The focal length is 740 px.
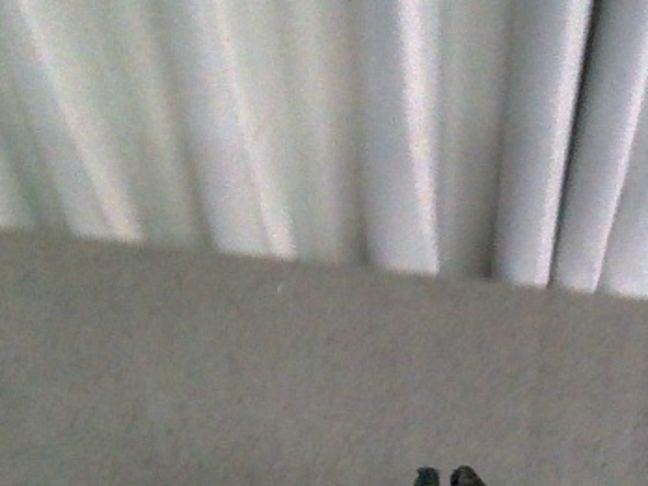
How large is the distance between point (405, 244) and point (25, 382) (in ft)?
0.962

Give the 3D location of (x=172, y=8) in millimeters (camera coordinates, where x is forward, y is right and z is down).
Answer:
(539, -103, -160)

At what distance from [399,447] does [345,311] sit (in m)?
0.146

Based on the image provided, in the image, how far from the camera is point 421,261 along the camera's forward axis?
1.933 ft

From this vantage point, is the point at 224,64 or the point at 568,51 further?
the point at 224,64

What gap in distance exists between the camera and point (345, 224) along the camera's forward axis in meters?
0.610

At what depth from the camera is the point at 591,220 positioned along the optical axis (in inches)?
20.27

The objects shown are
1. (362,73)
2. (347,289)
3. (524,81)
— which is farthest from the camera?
(347,289)

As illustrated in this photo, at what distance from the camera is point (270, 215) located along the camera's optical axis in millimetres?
611

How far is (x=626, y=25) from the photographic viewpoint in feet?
1.417

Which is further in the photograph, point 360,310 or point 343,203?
point 343,203

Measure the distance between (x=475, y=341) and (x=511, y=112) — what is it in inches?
6.27

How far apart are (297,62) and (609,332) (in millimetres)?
296

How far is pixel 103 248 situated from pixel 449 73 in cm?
34.2

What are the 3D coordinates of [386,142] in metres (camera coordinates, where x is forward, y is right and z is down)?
(0.542, 0.046, -0.071)

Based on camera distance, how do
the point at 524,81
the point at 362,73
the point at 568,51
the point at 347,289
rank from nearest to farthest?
the point at 568,51
the point at 524,81
the point at 362,73
the point at 347,289

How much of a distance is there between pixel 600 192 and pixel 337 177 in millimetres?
200

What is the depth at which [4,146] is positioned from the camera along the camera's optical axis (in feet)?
2.163

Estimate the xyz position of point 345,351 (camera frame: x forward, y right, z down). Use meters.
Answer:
(0.520, 0.015, 0.076)

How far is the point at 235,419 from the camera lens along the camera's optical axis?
0.470 meters

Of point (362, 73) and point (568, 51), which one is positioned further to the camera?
point (362, 73)

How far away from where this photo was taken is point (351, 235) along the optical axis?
616mm

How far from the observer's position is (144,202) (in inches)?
25.72
